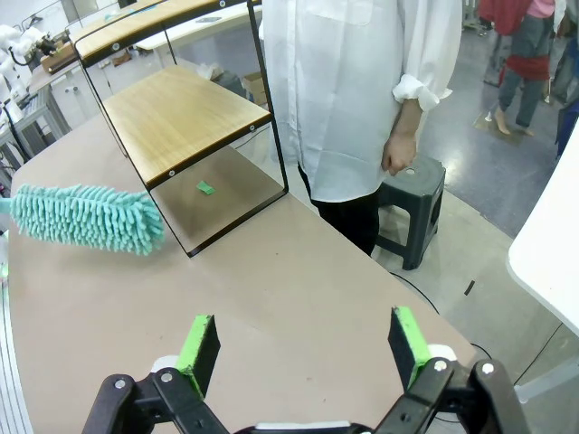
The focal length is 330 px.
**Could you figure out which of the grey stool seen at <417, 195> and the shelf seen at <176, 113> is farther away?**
grey stool

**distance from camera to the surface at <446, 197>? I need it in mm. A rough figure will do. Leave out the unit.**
1566

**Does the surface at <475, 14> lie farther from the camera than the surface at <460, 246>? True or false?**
True.

